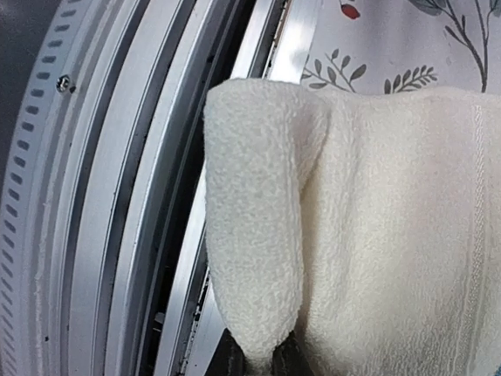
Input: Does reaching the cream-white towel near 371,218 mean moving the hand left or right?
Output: Right.
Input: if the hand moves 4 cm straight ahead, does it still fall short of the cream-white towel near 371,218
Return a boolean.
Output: False
